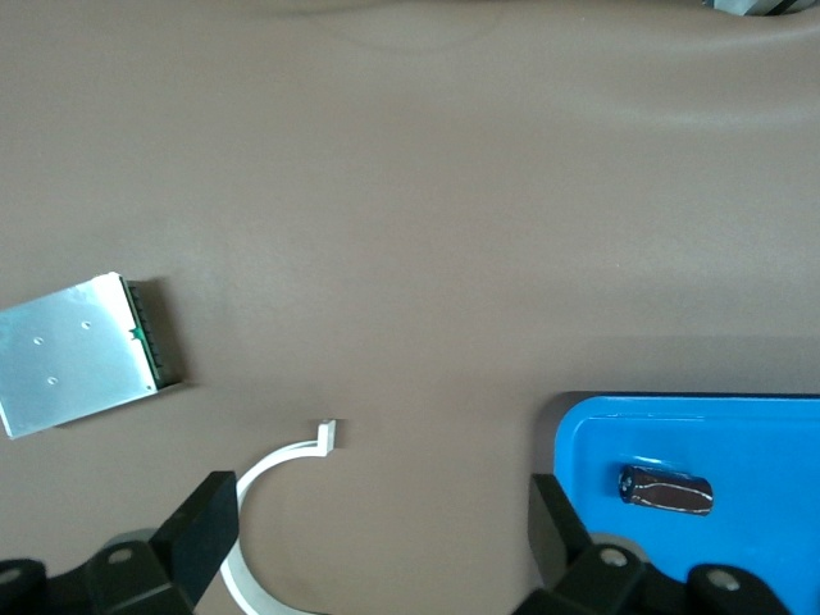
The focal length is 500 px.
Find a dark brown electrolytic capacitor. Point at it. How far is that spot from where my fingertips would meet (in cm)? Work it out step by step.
Where the fingertips would meet: at (382, 500), depth ≈ 16.4 cm
Dark brown electrolytic capacitor: at (650, 487), depth ≈ 38.0 cm
Ahead = object depth - fingertip depth = 38.0 - 16.4 = 21.6 cm
Right of the fingertips ≈ 19.2 cm
Down from the fingertips ≈ 7.2 cm
Total distance = sqrt(ahead^2 + right^2 + down^2) = sqrt(21.6^2 + 19.2^2 + 7.2^2) = 29.8 cm
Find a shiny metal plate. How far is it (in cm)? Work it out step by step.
Pixel: (74, 352)
Edge pixels: (47, 297), (86, 415)
Span in pixels = sqrt((86 - 47)^2 + (415 - 297)^2) = 124 px
Actual span ≈ 9.7 cm
Distance = focal length * actual span / span in pixels = 500 * 9.7 / 124 = 39.1 cm
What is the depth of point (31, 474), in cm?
43.3
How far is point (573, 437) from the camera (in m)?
0.376
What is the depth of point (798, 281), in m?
0.390
